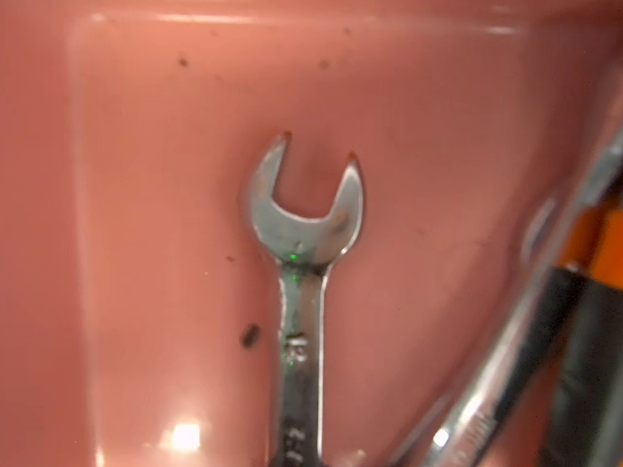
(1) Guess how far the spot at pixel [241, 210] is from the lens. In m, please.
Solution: Around 0.091 meters.
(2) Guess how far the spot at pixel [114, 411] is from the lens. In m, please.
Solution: Around 0.098 meters.
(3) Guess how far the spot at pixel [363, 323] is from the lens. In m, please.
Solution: Around 0.099 meters.
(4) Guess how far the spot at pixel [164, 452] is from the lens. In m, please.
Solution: Around 0.101 meters.
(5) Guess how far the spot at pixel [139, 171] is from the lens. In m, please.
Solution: Around 0.089 meters.
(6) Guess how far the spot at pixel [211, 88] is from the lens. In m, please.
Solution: Around 0.088 meters.
